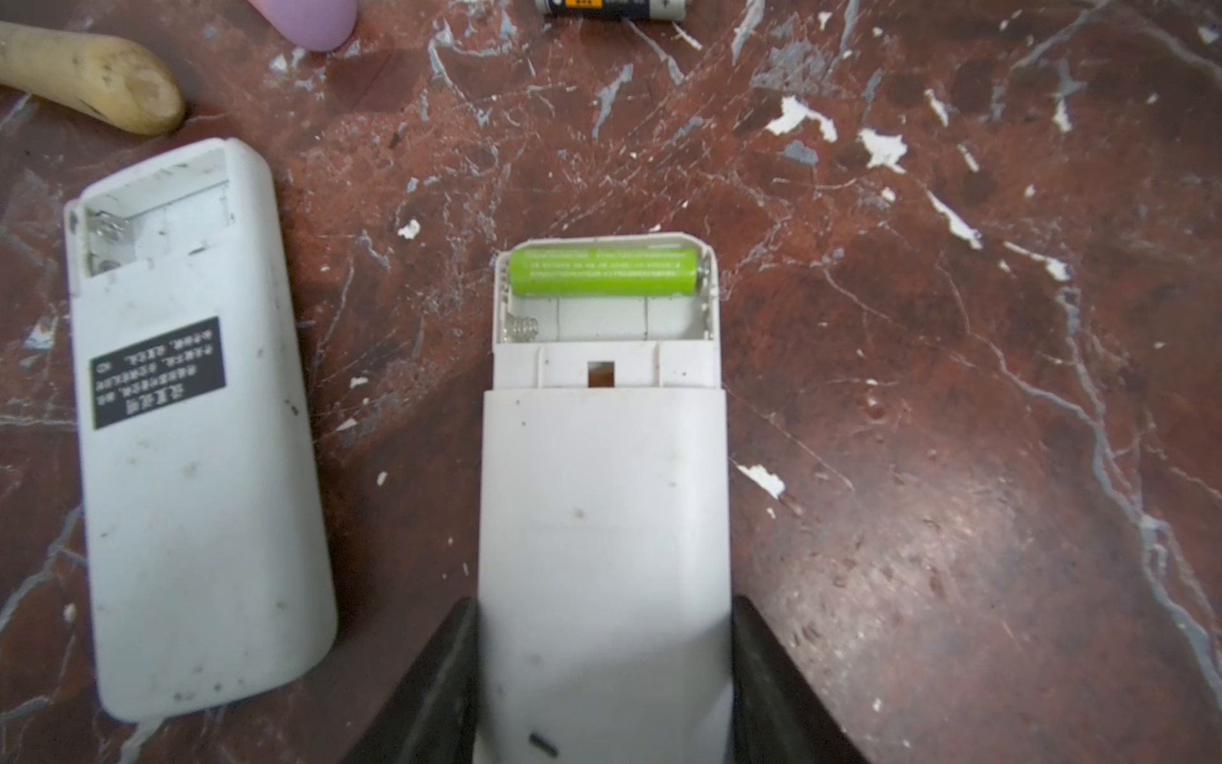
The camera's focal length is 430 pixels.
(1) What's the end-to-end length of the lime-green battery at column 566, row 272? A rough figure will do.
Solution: 4 cm
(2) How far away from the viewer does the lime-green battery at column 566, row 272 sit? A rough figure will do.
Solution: 10 cm
